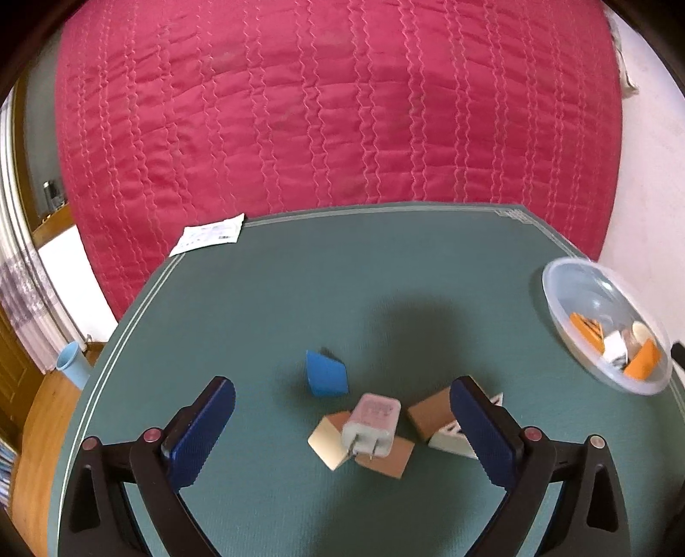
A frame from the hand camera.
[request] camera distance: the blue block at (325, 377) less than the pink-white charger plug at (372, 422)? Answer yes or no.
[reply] no
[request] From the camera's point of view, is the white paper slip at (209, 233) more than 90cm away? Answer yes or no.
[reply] no
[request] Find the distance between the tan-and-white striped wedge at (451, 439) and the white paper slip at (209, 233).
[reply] Looks like 50.8cm.
